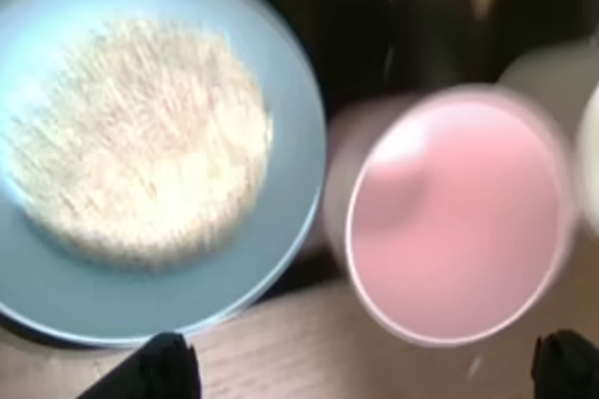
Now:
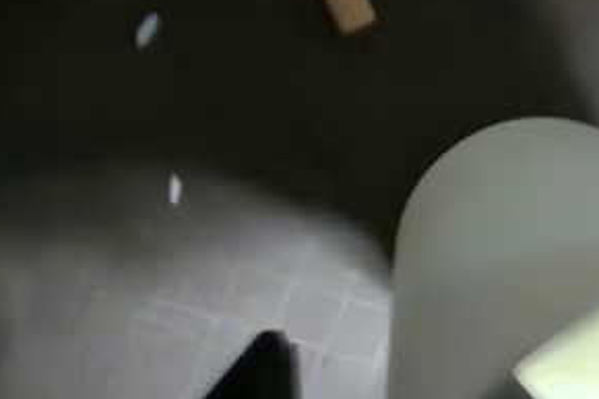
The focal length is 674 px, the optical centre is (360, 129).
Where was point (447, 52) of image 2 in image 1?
[518, 22]
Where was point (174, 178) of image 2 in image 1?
[390, 51]
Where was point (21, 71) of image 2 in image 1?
out of view
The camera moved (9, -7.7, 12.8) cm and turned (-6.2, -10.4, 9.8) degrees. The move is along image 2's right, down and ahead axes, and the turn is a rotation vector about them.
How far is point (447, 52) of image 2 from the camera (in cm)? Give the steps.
Same point in image 1: (518, 22)
Lens distortion: small
Corrected for the turn = (518, 22) rotated by (6.2, 10.4, -9.8) degrees = (631, -102)
Disparity in x = 631 − 447 = 184 px
Pixels from centre = 631 − 360 = 271 px
Depth = (focal length × move right − pixels from centre × move ahead) ÷ disparity = (674 × 9 − 271 × 12.8) ÷ 184 = (6066 − 3468.8) ÷ 184 = 2597.2 ÷ 184 = 14.1 cm
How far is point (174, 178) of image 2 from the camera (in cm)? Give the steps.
Same point in image 1: (390, 51)
Lens distortion: small
Corrected for the turn = (390, 51) rotated by (6.2, 10.4, -9.8) degrees = (495, -42)
Disparity in x = 495 − 174 = 321 px
Pixels from centre = 495 − 360 = 135 px
Depth = (focal length × move right − pixels from centre × move ahead) ÷ disparity = (674 × 9 − 135 × 12.8) ÷ 321 = (6066 − 1728) ÷ 321 = 4338 ÷ 321 = 13.5 cm
